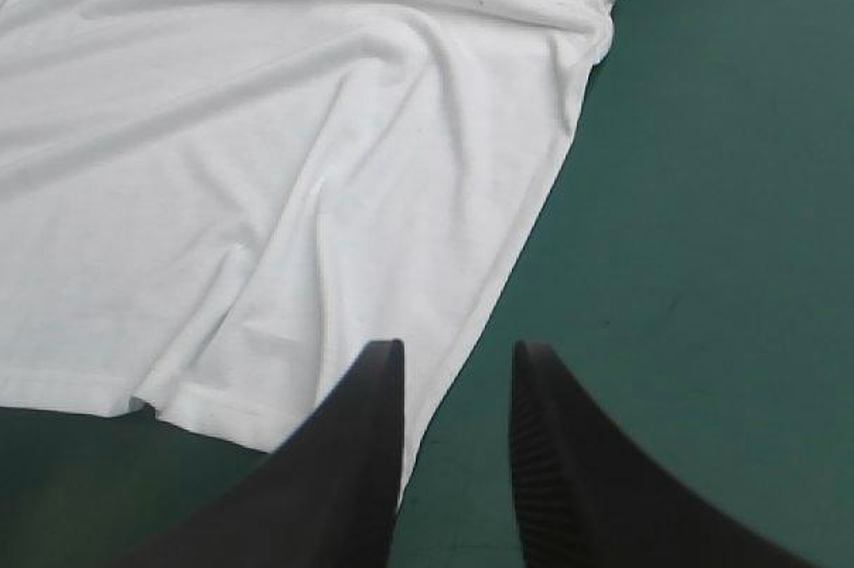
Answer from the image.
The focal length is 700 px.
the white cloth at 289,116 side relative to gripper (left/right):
Left.
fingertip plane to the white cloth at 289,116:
33 cm.
